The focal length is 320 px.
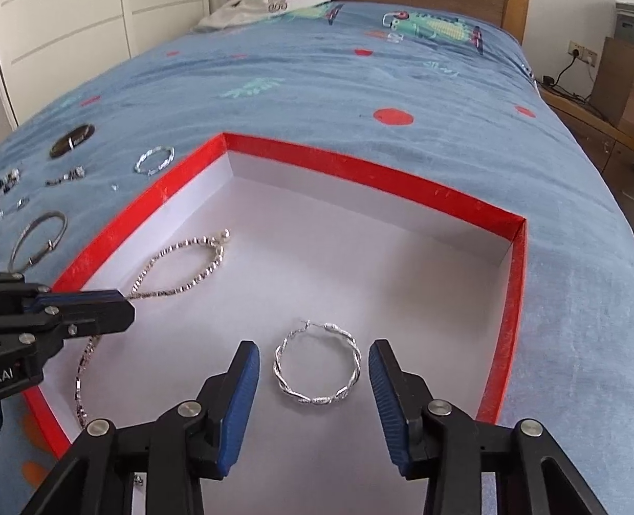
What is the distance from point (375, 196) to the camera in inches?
7.13

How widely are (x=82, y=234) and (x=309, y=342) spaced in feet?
0.591

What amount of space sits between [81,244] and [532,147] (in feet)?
1.498

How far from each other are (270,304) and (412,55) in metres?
0.695

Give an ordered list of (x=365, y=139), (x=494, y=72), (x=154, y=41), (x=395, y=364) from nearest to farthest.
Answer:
1. (x=395, y=364)
2. (x=365, y=139)
3. (x=494, y=72)
4. (x=154, y=41)

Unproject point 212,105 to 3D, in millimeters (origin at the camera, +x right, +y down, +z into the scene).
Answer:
(-126, -186, 336)

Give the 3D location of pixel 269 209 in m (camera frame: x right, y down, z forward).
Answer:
(-0.030, -0.031, 0.201)

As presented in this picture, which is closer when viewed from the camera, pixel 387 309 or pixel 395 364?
pixel 395 364

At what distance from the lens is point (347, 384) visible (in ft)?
0.405

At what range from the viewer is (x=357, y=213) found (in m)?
0.193

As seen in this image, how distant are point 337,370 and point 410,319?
4.3 centimetres

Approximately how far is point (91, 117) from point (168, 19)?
1.536 m

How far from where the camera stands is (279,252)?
0.575 ft

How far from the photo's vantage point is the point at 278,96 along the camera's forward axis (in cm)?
35.3

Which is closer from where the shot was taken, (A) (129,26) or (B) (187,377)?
(B) (187,377)

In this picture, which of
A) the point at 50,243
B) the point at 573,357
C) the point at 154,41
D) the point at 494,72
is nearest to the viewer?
the point at 573,357

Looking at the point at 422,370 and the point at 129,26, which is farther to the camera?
the point at 129,26

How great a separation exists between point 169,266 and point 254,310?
6.3 cm

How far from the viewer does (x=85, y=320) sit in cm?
11.4

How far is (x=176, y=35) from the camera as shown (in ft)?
4.497

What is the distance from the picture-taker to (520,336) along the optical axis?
0.129m

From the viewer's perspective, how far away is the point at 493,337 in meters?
0.130

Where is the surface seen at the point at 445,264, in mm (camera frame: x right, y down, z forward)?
(70, 4, 163)
